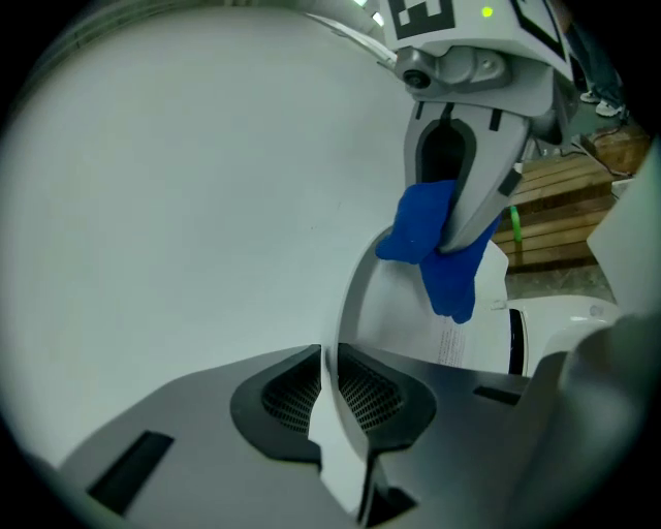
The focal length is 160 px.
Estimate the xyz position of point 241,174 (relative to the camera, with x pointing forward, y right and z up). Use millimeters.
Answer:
(203, -136, 141)

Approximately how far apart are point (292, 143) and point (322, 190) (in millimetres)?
115

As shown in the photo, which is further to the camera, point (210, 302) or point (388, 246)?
point (210, 302)

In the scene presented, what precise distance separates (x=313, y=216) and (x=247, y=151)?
0.16 meters

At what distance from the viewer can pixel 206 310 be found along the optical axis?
0.542ft

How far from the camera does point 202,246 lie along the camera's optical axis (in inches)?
6.76

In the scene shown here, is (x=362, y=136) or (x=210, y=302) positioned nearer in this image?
(x=210, y=302)

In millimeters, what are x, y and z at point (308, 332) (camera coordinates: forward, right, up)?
(225, -32, -101)

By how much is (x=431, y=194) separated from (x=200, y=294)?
0.26 meters

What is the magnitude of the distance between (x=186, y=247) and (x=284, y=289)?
0.15 metres

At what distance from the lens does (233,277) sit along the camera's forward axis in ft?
0.61

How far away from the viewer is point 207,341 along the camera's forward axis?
0.16 meters

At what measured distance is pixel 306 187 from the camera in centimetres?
25.3

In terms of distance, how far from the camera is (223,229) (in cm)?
18.6

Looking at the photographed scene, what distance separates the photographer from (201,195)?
0.17 metres

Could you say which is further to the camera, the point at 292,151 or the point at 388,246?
the point at 292,151

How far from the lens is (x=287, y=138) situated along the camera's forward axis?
0.807 feet
